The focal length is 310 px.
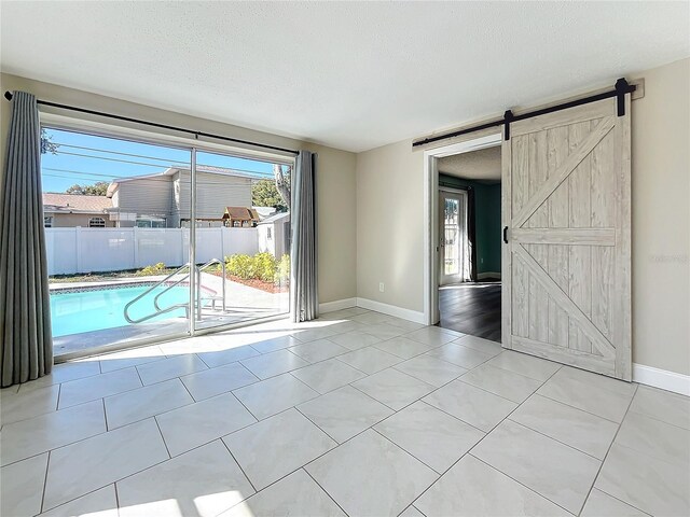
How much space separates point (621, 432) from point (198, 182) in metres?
4.33

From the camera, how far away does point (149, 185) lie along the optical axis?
11.2 feet

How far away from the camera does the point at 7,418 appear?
204 centimetres

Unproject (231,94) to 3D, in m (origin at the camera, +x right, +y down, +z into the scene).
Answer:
(-1.07, -1.55, 2.94)

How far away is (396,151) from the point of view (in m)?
4.50

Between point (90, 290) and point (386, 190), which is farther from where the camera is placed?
point (386, 190)

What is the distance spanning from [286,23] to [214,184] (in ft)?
7.62

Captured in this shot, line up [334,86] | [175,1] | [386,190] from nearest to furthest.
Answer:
1. [175,1]
2. [334,86]
3. [386,190]

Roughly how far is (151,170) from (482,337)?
419 centimetres

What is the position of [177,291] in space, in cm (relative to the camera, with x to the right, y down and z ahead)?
(-199, 39, 372)

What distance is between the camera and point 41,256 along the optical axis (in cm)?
266

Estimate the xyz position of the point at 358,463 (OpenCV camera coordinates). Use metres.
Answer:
(0.07, 1.08, 1.64)

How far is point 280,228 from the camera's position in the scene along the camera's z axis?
4434 mm

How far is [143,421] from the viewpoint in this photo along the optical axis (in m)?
2.01

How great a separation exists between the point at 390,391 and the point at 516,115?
2.95 metres

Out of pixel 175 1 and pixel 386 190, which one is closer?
pixel 175 1

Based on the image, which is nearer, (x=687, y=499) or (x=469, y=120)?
(x=687, y=499)

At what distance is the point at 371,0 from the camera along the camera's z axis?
175cm

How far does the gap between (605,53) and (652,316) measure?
2041 millimetres

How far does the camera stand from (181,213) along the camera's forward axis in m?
3.60

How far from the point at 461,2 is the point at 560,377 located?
285cm

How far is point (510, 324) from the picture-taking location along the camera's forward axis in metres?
3.27

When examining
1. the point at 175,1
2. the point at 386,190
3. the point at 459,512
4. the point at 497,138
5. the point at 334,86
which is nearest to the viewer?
the point at 459,512
